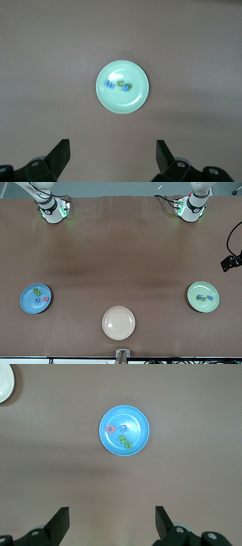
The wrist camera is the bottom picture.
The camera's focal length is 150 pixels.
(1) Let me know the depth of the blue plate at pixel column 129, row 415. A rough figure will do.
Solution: 59 centimetres
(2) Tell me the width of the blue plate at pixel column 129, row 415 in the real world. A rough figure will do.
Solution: 20 centimetres
